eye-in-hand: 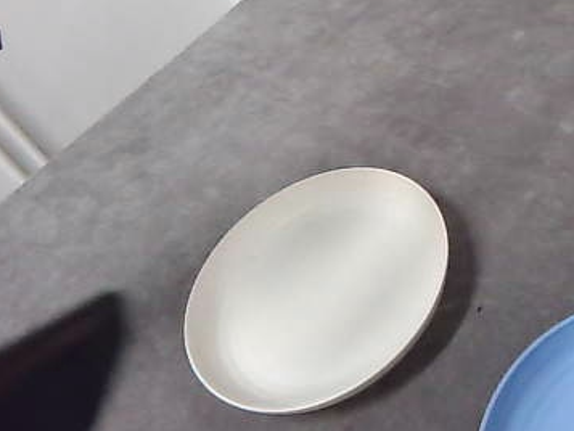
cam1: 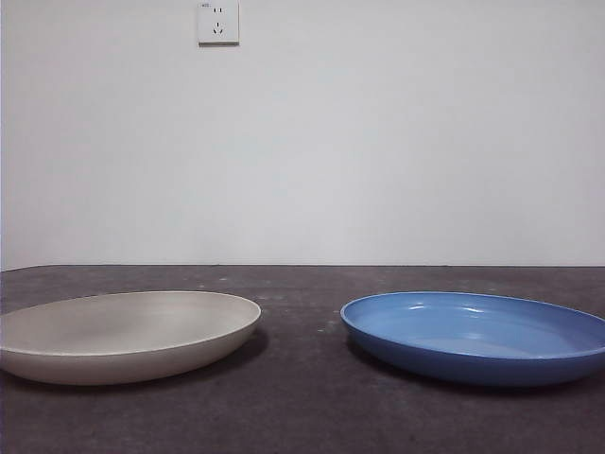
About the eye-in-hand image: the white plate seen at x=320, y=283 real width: 0.199 m
